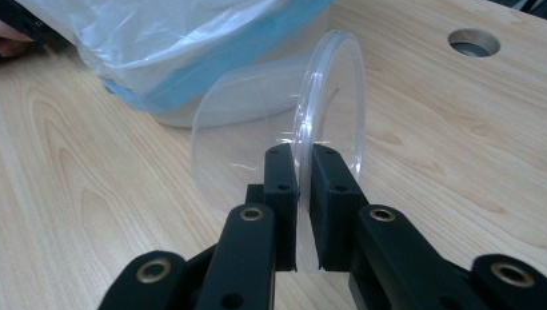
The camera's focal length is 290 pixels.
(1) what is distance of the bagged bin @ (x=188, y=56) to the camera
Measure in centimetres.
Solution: 16.7 centimetres
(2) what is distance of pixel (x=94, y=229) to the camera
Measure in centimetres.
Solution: 22.1 centimetres
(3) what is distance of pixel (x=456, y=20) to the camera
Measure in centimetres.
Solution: 33.6 centimetres
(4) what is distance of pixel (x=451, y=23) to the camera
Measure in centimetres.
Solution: 33.3 centimetres
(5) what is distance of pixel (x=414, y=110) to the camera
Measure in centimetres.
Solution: 26.5 centimetres
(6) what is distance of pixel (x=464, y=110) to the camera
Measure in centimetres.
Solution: 26.1 centimetres
